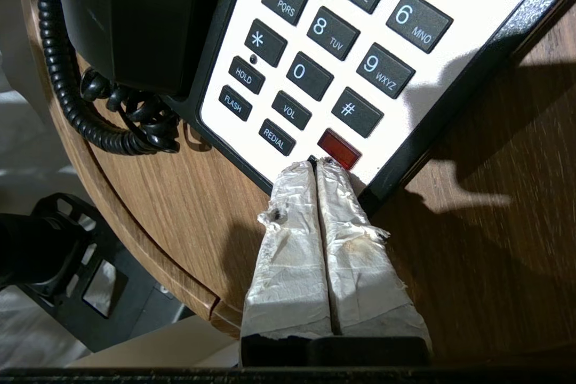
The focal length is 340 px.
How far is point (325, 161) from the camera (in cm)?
12.5
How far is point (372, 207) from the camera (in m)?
0.123
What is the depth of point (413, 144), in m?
0.108
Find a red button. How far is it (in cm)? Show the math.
Position in the image: (338, 148)
Edge pixels: (322, 135), (355, 163)
Size in pixels = √((355 − 322)² + (163 − 135)²) = 43 px
Physical size ≈ 1.5 cm
Distance from the camera = focal length × physical size ÷ size in pixels = 340 × 1.5 ÷ 43 = 11.9 cm
